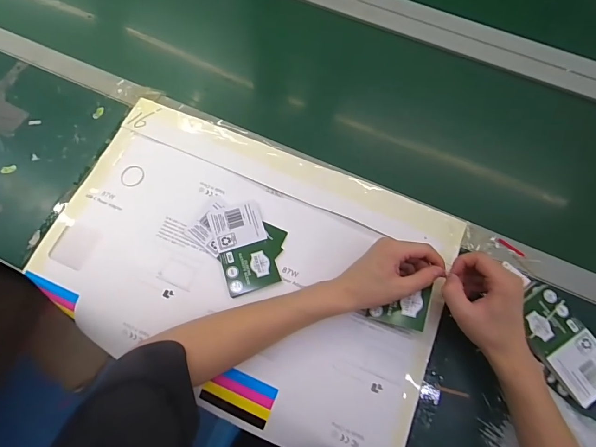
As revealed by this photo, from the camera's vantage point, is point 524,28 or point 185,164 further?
point 524,28

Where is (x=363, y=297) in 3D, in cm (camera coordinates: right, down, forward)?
(7.7, 8.8, 43.2)

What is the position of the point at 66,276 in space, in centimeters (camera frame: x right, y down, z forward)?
(-31.9, 7.3, 48.7)

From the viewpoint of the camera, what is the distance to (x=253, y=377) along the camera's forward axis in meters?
0.45

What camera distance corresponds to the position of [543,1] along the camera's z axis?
36.41 inches

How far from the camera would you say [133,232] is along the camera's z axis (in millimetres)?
508

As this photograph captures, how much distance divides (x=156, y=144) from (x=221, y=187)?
0.432 ft

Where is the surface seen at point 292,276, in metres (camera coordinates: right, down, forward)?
(-0.009, 0.072, 0.495)

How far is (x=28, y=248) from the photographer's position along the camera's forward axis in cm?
50.1

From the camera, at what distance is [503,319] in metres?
0.41

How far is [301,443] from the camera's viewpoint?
42.8 centimetres

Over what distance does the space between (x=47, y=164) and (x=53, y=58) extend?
0.22 m

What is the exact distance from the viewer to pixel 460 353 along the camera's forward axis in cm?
45.4

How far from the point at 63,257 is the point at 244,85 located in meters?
0.95

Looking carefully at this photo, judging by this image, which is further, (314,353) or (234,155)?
(234,155)

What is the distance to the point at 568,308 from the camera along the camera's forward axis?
1.530 feet

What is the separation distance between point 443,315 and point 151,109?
1.753 ft

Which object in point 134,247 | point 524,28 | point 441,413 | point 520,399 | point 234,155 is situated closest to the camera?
point 520,399

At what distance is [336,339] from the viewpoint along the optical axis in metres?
0.47

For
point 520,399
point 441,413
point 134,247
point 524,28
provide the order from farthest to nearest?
point 524,28 → point 134,247 → point 441,413 → point 520,399

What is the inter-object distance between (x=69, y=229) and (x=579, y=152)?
3.853 ft

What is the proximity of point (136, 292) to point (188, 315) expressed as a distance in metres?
0.08

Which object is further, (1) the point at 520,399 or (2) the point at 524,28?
(2) the point at 524,28
